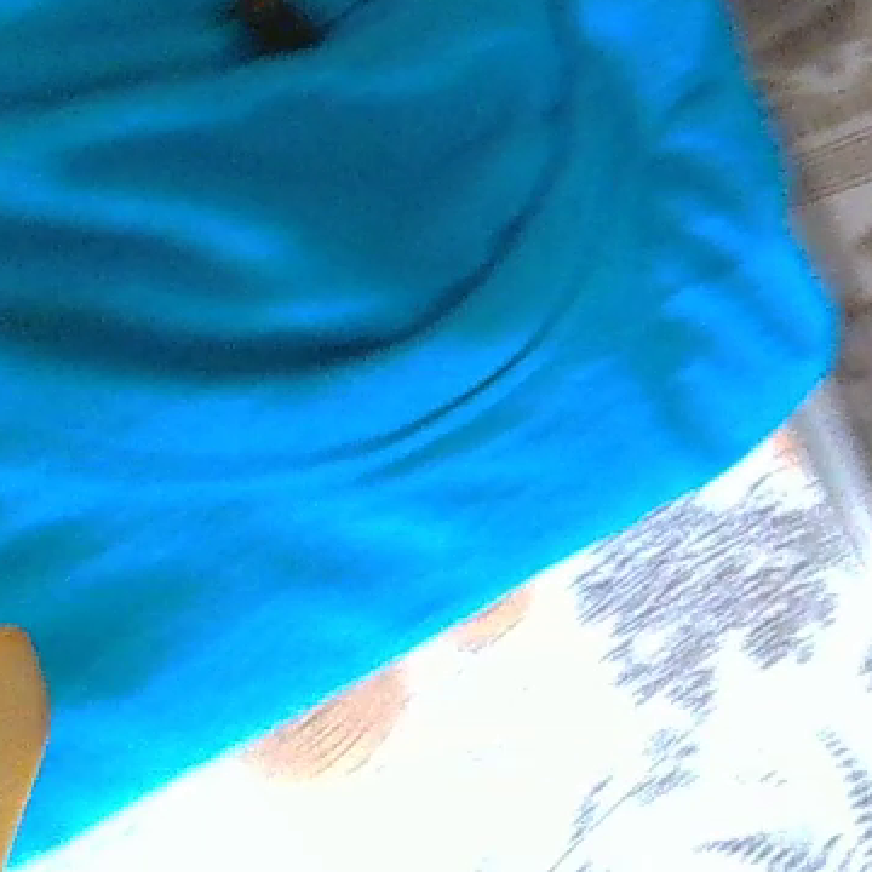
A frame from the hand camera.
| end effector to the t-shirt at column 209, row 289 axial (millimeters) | 66 |
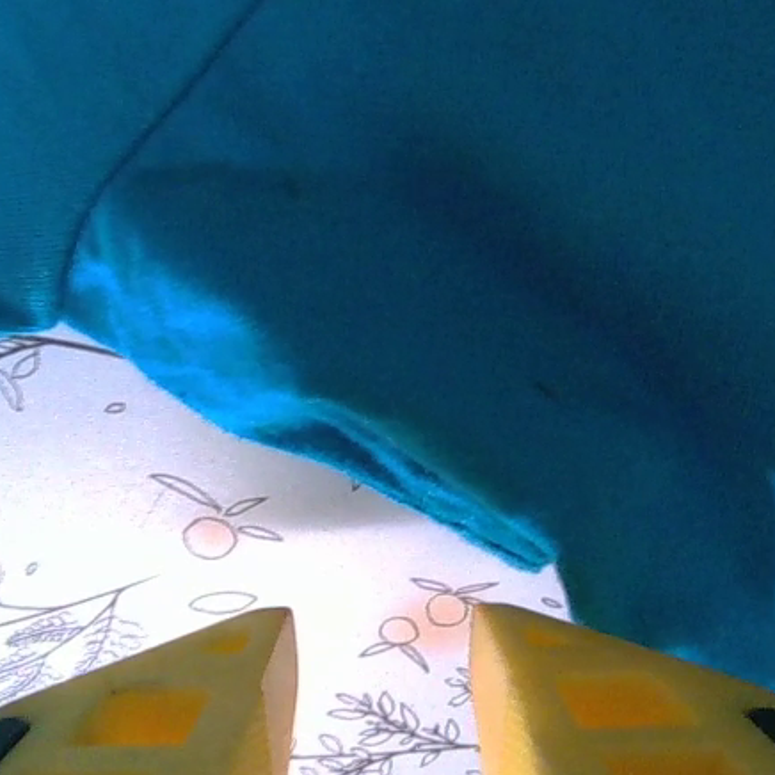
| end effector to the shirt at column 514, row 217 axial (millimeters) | 19 |
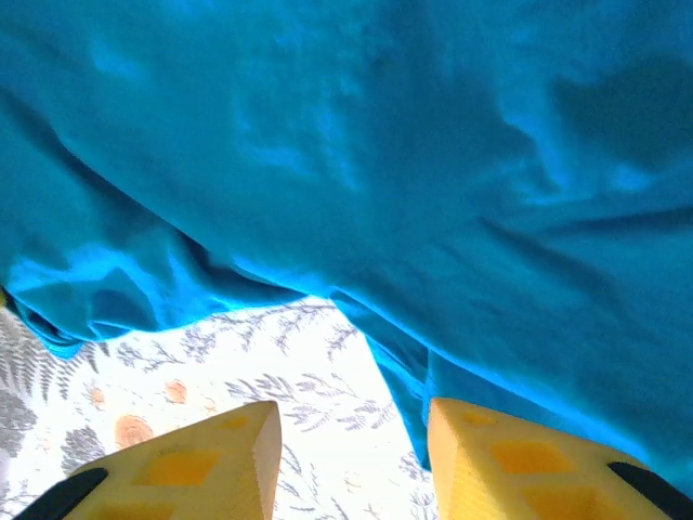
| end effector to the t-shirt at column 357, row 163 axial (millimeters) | 132 |
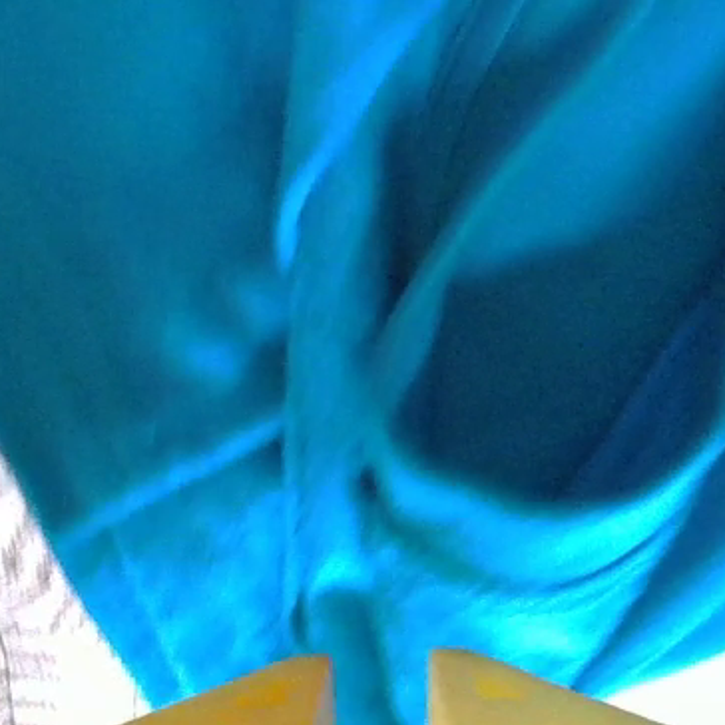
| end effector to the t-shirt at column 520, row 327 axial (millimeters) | 50 |
